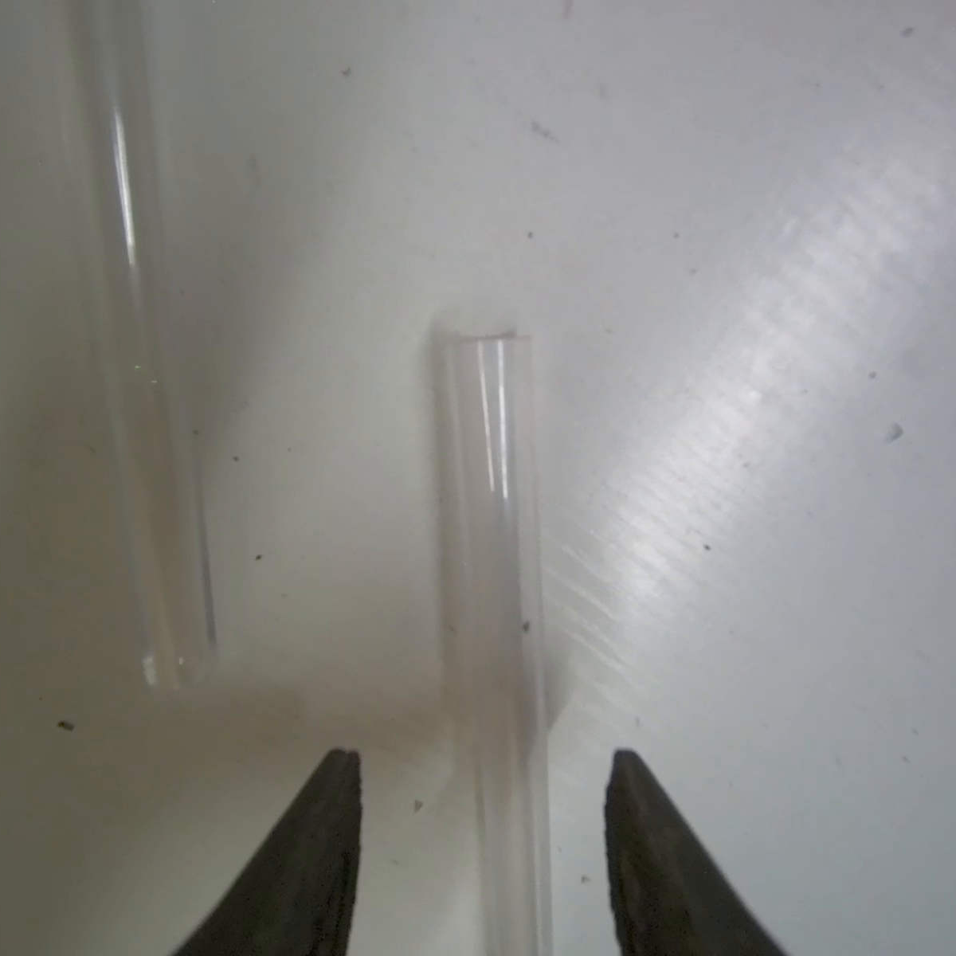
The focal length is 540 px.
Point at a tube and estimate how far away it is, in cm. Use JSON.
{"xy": [487, 366], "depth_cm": 9.9}
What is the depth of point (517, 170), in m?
0.090
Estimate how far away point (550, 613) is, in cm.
11.1
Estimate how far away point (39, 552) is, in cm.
11.1
